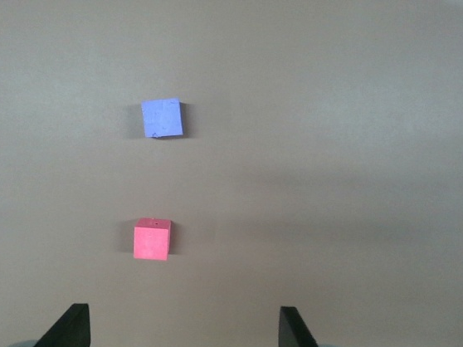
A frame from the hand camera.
**From the camera's view, which way would the pinkish-red cube at pixel 152,240 have to be slid to move it away from the gripper, right or left?**
left

**Ranking the objects by how close they appear to the image's bottom edge, closest first, does the purple-blue cube at pixel 162,118 rank above the pinkish-red cube at pixel 152,240?**
no

**Once the photo is flipped left to right, which side of the frame holds the purple-blue cube at pixel 162,118, left or right?**
right

